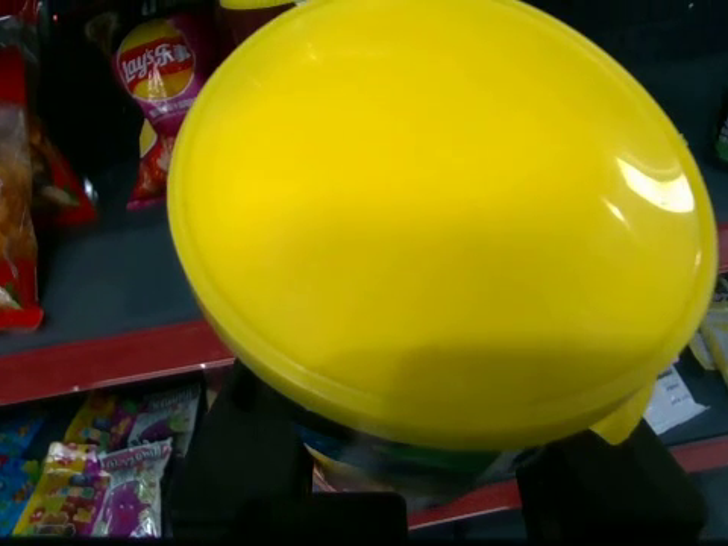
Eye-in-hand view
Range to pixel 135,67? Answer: ~17.8 inches
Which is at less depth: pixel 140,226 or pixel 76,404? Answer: pixel 140,226
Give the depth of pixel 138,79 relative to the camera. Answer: ~17.7 inches
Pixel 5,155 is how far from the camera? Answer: ~16.9 inches
